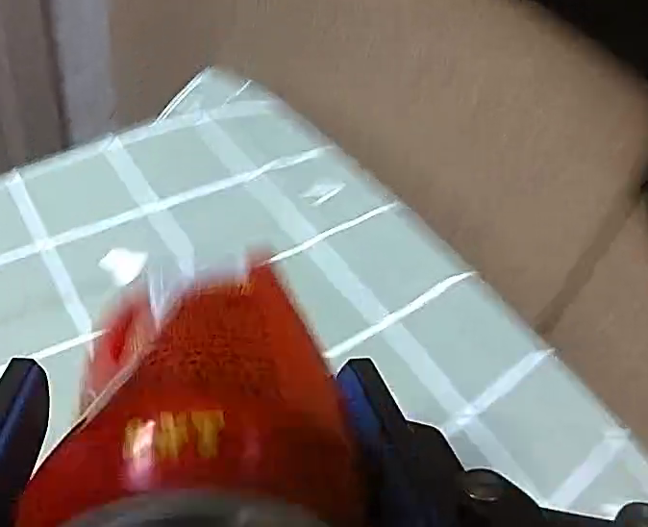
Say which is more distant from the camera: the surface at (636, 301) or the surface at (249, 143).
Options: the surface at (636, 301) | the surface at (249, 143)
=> the surface at (249, 143)
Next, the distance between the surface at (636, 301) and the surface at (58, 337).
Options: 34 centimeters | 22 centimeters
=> 22 centimeters
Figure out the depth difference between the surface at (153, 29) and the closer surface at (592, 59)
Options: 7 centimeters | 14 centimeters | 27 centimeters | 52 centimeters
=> 27 centimeters
